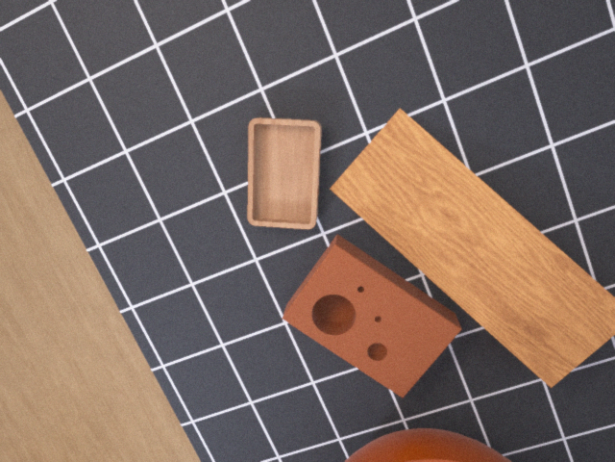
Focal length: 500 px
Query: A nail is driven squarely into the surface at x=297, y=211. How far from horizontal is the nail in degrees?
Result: 90
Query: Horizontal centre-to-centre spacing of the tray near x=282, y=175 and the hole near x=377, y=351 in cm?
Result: 13.3
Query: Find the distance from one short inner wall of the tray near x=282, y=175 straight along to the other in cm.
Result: 6.4
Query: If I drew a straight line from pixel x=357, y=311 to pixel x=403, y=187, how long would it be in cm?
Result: 8.7
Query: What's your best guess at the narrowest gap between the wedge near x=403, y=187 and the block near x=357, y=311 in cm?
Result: 0.9
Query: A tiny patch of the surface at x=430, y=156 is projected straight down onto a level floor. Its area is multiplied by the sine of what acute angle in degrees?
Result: 82
